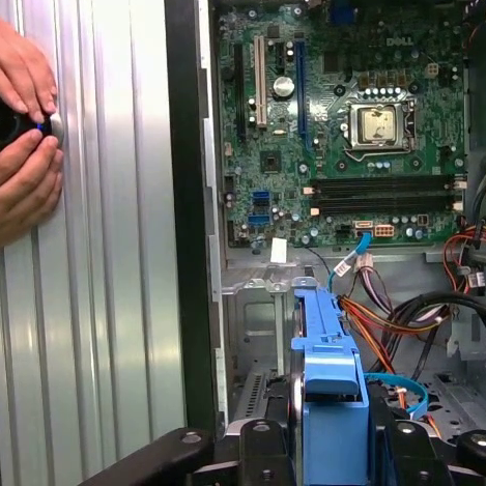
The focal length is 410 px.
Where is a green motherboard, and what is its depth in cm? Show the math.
Pixel: (343, 115)
Endpoints: (340, 25), (342, 243)
Apparent span = sqrt((342 - 340)**2 + (243 - 25)**2) = 218 px
True span ~ 22.0 cm
Distance = focal length * true span / apparent span = 410 * 22.0 / 218 = 41.4 cm
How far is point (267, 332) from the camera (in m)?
0.442
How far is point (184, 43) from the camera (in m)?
0.257
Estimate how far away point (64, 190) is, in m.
0.439
